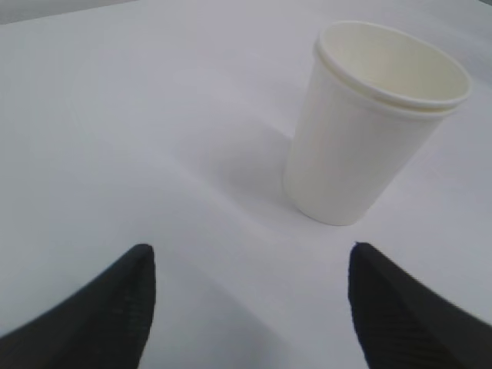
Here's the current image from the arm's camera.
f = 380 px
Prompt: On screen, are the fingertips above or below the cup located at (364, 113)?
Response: Below.

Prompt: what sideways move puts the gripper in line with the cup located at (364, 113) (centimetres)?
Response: 4.5 cm to the right.

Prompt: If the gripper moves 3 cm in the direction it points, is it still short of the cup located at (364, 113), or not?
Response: Yes.

